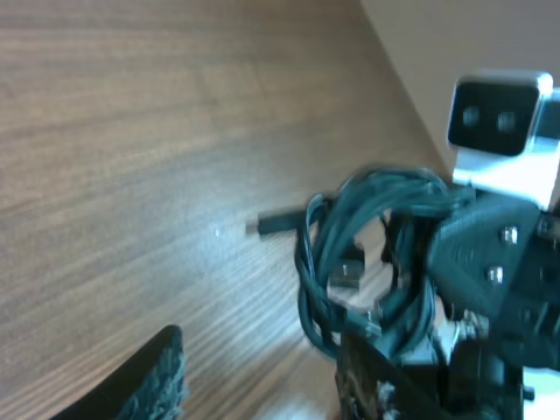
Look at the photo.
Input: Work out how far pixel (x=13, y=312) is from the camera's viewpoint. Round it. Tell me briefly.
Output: Looking through the camera, pixel (x=13, y=312) is about 26 cm away.
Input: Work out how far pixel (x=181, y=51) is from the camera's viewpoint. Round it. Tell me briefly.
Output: Looking through the camera, pixel (x=181, y=51) is about 45 cm away.
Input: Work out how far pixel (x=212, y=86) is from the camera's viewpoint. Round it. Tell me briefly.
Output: Looking through the camera, pixel (x=212, y=86) is about 47 cm away.
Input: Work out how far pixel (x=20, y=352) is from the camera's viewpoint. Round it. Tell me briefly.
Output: Looking through the camera, pixel (x=20, y=352) is about 26 cm away.
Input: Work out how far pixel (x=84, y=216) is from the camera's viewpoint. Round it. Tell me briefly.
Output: Looking through the camera, pixel (x=84, y=216) is about 31 cm away.
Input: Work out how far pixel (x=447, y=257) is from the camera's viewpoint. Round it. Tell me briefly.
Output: Looking through the camera, pixel (x=447, y=257) is about 17 cm away.
